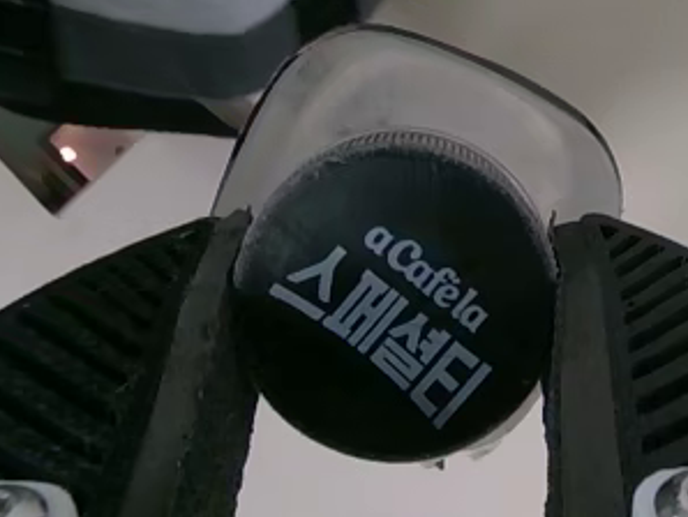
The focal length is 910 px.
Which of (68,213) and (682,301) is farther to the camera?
(68,213)

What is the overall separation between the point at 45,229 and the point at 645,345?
35.2 cm

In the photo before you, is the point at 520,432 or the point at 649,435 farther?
the point at 520,432

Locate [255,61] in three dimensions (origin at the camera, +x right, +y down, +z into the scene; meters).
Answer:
(-0.030, -0.068, 0.316)

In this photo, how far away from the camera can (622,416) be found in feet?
0.264

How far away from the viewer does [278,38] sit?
0.314m

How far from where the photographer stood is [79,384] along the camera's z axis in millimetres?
90

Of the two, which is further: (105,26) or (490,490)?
(490,490)

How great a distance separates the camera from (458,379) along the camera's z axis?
107 mm

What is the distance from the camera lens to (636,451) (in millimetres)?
76

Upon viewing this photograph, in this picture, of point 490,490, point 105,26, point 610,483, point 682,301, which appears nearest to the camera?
point 610,483

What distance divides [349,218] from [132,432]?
3.4 centimetres

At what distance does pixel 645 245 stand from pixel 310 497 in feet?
0.932

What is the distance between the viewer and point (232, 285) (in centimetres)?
11.0

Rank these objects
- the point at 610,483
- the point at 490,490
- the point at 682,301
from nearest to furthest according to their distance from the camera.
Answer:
the point at 610,483
the point at 682,301
the point at 490,490

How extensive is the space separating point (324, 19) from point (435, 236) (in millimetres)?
213

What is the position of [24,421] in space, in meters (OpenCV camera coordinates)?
(-0.028, 0.014, 0.087)

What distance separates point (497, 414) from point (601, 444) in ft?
0.099

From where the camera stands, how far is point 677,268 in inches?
4.00

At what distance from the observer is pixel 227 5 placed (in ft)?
1.083

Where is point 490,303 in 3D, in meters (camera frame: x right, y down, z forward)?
(0.017, 0.005, 0.104)

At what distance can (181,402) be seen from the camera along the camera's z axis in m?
0.088

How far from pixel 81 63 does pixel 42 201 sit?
12.7cm
